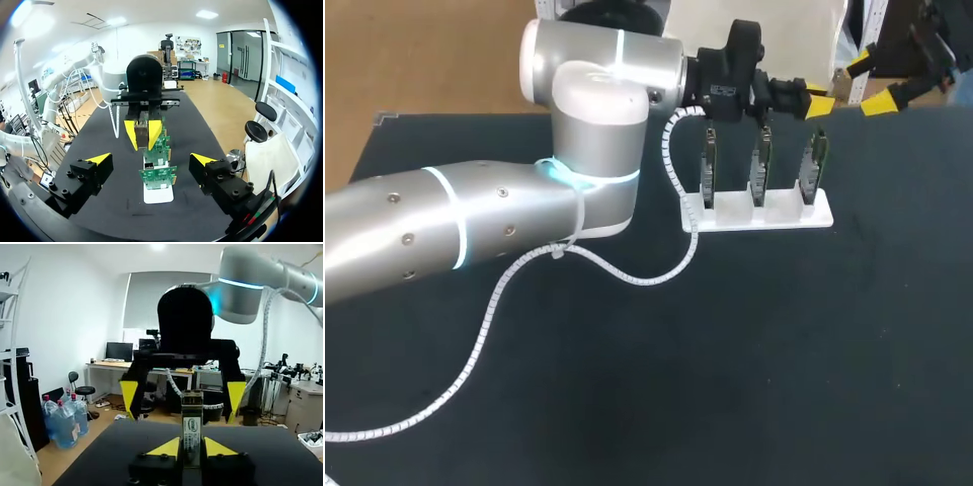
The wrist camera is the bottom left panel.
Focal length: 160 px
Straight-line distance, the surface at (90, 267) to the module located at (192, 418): 3.04 meters.
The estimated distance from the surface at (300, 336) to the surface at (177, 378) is 2.57 meters.
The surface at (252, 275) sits 0.23 meters from the camera.
